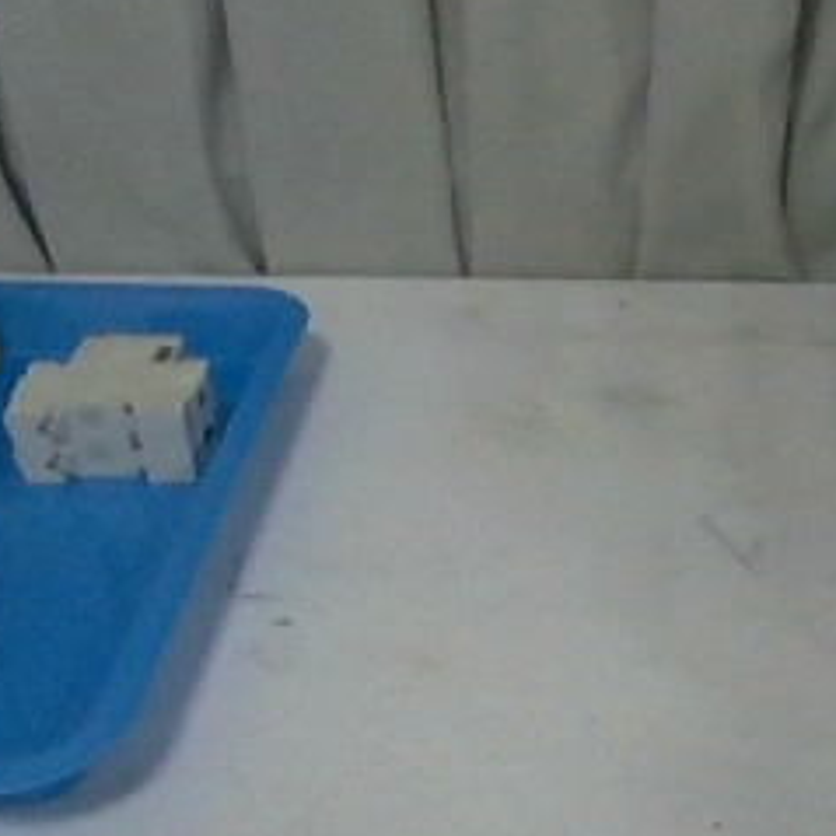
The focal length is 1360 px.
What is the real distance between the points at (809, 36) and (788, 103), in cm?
3.2
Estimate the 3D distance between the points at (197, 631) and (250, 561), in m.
0.069
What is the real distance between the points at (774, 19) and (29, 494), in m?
0.402
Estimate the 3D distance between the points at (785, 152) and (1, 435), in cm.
39.3
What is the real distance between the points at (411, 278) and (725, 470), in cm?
23.7
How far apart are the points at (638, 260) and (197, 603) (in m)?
0.349
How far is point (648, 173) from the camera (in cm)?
69.0
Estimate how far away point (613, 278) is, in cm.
74.0
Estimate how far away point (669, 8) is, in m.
0.625
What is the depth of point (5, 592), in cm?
55.9
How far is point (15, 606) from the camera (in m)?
0.562
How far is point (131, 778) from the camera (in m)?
0.444
